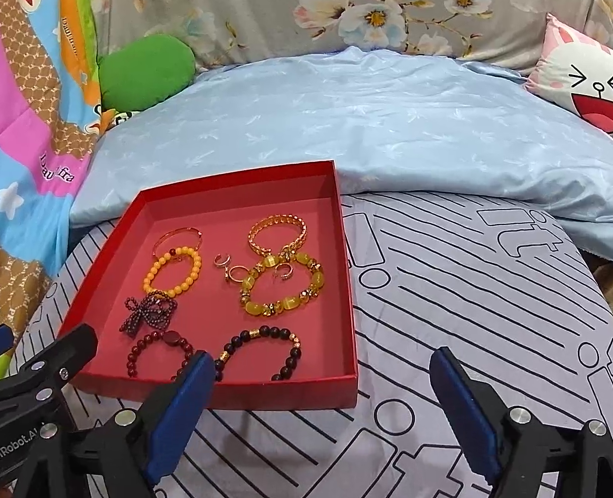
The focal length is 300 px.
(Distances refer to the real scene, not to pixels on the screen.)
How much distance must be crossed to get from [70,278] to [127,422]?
36.3 cm

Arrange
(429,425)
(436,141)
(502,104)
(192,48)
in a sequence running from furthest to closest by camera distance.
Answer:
1. (192,48)
2. (502,104)
3. (436,141)
4. (429,425)

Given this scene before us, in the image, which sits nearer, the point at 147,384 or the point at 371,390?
the point at 147,384

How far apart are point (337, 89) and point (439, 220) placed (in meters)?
0.441

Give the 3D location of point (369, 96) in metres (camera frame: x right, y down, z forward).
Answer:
(0.119, -0.305, 0.544)

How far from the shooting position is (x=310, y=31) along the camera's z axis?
2.740 feet

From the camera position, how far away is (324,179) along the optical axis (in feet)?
1.092

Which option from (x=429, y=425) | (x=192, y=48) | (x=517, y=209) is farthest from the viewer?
(x=192, y=48)

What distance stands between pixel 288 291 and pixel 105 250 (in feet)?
0.646

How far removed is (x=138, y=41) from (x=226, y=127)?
730mm

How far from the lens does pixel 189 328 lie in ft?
0.783

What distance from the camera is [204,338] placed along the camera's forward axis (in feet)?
0.753

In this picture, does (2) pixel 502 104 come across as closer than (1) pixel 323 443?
No

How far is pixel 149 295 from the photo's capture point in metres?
0.254

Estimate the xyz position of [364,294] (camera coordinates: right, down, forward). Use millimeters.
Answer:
(47, 36, 243)

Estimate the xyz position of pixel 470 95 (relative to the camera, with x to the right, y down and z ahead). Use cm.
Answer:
(36.8, -36.4, 56.7)

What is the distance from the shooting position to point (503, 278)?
23.2 centimetres

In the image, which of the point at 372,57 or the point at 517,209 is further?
the point at 372,57

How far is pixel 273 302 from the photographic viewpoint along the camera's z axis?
24.7cm

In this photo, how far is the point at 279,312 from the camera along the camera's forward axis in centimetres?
23.7

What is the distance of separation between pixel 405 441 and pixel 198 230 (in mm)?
295

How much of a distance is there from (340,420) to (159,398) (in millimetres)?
132

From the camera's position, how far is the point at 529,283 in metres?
0.223
